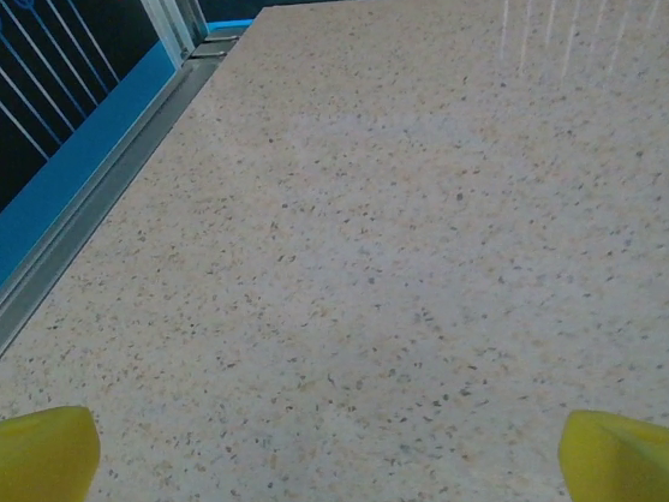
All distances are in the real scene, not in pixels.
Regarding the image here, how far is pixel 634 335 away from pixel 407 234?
0.359 feet

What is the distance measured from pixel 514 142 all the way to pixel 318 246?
130 millimetres

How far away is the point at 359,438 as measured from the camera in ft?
0.607

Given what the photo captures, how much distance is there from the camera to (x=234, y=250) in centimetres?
26.6

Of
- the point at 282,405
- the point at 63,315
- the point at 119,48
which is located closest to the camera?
the point at 282,405

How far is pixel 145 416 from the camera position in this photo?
0.686 feet

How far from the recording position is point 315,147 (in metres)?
0.310

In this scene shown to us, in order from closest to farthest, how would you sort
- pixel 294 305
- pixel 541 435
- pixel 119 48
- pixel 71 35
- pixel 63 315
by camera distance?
1. pixel 541 435
2. pixel 294 305
3. pixel 63 315
4. pixel 71 35
5. pixel 119 48

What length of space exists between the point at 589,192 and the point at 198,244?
214mm

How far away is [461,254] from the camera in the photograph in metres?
0.233

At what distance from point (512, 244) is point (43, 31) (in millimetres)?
392

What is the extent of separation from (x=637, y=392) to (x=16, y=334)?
1.027 ft

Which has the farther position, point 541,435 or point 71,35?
point 71,35

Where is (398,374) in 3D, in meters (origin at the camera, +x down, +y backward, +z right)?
(0.053, -0.200, 0.027)

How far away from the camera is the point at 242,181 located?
30.3 centimetres

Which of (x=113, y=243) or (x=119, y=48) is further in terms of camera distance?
(x=119, y=48)

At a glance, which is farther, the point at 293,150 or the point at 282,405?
the point at 293,150

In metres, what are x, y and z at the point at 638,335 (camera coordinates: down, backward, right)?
(0.034, -0.190, 0.123)

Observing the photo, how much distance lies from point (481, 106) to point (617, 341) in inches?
6.81

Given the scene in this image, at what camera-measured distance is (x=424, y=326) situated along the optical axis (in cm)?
21.2

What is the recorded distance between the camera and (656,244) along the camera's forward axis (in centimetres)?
21.5

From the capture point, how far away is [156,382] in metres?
0.220

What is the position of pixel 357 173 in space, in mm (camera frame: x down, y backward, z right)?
(-47, -285, 14)
